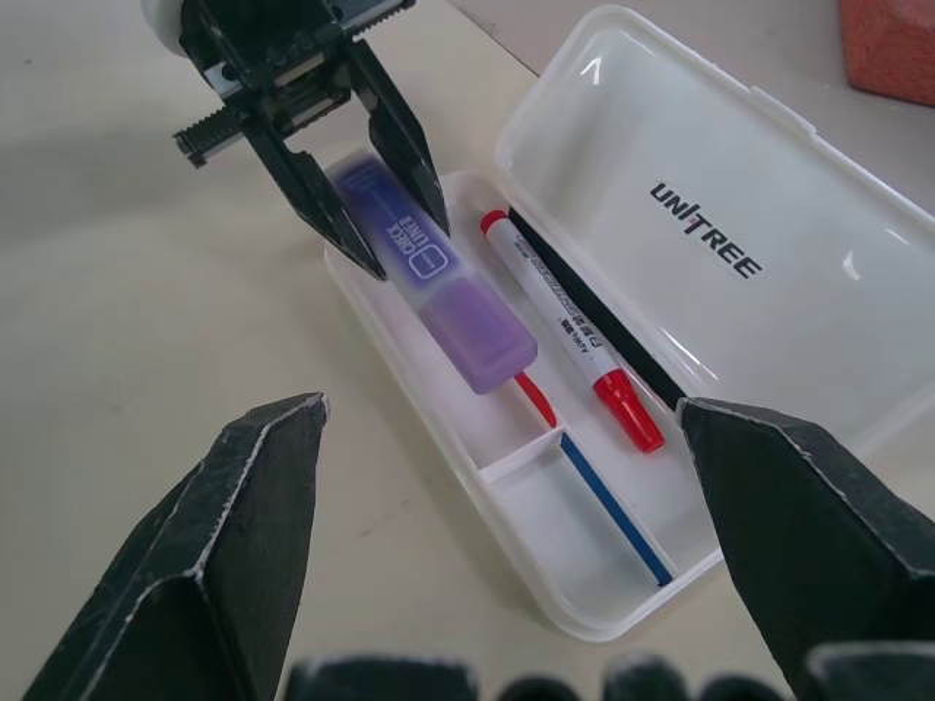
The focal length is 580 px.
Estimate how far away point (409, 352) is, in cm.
23.4
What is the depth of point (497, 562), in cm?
19.1
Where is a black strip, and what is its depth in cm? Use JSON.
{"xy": [602, 317], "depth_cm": 23.7}
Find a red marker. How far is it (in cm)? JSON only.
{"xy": [605, 376], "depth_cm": 21.9}
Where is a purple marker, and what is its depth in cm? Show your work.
Pixel: (482, 336)
Opposite edges: (399, 290), (453, 248)
Size in pixels = √((453 - 399)² + (290 - 248)²) = 68 px
Actual size ≈ 2.4 cm
Depth = focal length · actual size / size in pixels = 580 · 2.4 / 68 = 20.5 cm
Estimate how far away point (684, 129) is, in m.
0.225
